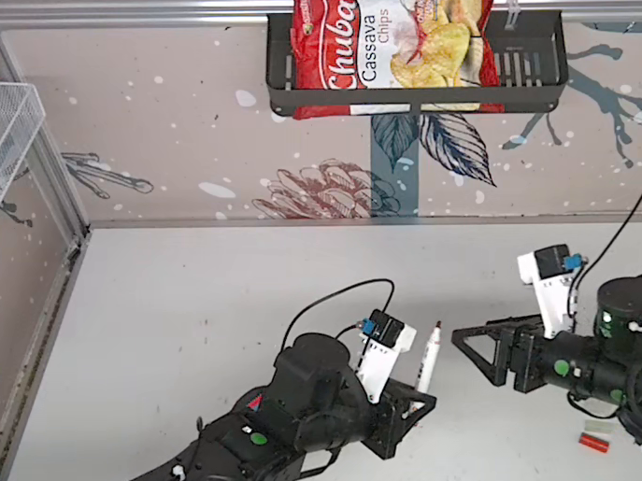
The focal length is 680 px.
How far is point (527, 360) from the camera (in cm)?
66.8
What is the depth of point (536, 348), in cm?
67.8
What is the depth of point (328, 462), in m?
0.722
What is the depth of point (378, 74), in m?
0.896
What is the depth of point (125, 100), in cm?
108.9
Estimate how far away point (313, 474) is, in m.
0.702
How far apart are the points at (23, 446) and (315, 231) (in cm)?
59.2
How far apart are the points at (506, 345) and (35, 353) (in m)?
0.821
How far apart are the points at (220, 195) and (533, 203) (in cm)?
57.4
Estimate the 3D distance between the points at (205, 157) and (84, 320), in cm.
33.9
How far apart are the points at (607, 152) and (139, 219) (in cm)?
85.5
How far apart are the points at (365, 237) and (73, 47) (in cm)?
57.1
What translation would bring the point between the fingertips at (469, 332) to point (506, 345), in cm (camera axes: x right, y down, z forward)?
2.3, 0.6, -9.3
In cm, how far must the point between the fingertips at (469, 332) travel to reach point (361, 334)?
13.2
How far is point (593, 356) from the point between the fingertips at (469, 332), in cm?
15.5
